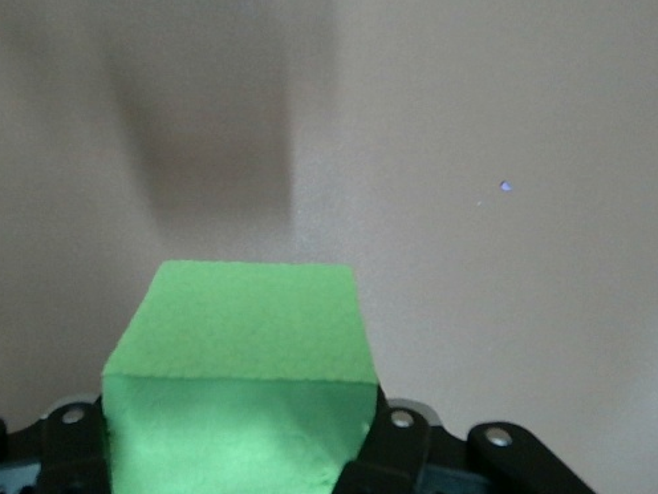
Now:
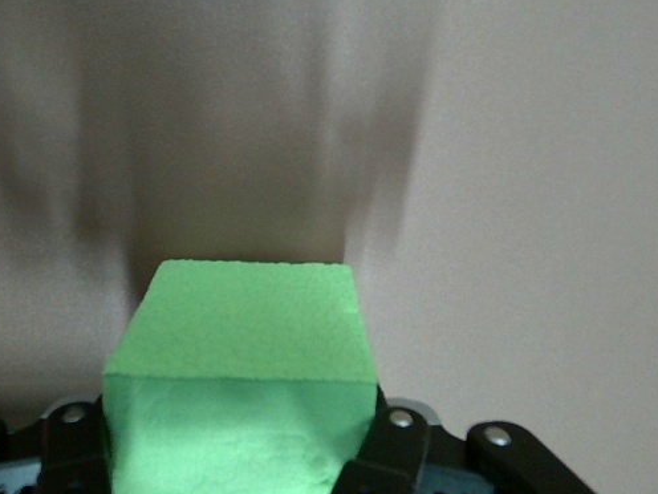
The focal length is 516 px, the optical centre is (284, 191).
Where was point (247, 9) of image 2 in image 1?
hidden
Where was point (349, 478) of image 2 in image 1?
on the gripper
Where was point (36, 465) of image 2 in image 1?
on the gripper
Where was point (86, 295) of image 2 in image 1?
out of view
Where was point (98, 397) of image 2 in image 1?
on the gripper
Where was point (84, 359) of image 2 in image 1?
out of view
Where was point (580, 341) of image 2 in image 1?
out of view
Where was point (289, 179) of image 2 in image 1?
hidden
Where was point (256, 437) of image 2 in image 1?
moved
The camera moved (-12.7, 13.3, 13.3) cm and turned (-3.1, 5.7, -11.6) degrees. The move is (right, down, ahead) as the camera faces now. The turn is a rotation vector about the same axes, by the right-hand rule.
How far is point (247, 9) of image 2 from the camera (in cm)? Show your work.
Match in image 1: hidden, so can't triangulate
Depth ≈ 13.8 cm
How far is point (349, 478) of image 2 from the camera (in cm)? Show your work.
Match in image 1: it moves with the camera, so can't triangulate
Depth ≈ 8.8 cm
